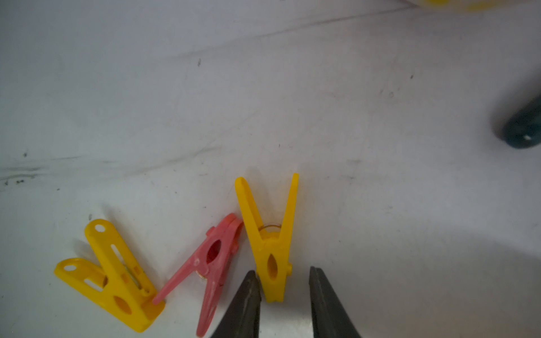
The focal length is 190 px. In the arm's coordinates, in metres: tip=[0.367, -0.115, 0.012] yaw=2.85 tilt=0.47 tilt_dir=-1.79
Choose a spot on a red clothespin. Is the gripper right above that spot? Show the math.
Red clothespin: pixel (209, 261)
Spot straight below the gripper: (278, 276)
Gap right in the image ≈ -0.031 m
Gap up in the image ≈ 0.010 m
Image right, in the arm's axes = (cos(yaw), sin(yaw)) = (cos(2.85), sin(2.85)) = (-0.958, 0.287)
Image up, in the arm's axes = (-sin(yaw), cos(yaw)) = (-0.287, -0.958)
Move = gap right · image right + gap up · image up = -0.031 · (-0.958, 0.287) + 0.010 · (-0.287, -0.958) = (0.027, -0.018) m
Target = tip + move = (0.367, -0.115) + (0.027, -0.018) = (0.394, -0.133) m
Distance to move = √(0.027² + (-0.018)²) = 0.032 m
Lined up (within 0.02 m)? 0.032 ≥ 0.02, so no
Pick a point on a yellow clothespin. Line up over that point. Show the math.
Yellow clothespin: pixel (117, 285)
Spot straight below the gripper: (278, 276)
Gap right in the image ≈ -0.076 m
Gap up in the image ≈ -0.001 m
Image right, in the arm's axes = (cos(yaw), sin(yaw)) = (cos(2.85), sin(2.85)) = (-0.958, 0.287)
Image up, in the arm's axes = (-sin(yaw), cos(yaw)) = (-0.287, -0.958)
Move = gap right · image right + gap up · image up = -0.076 · (-0.958, 0.287) + (-0.001) · (-0.287, -0.958) = (0.073, -0.021) m
Target = tip + move = (0.367, -0.115) + (0.073, -0.021) = (0.440, -0.136) m
Distance to move = √(0.073² + (-0.021)²) = 0.076 m
Lined up before moving (within 0.02 m)? 0.076 ≥ 0.02, so no
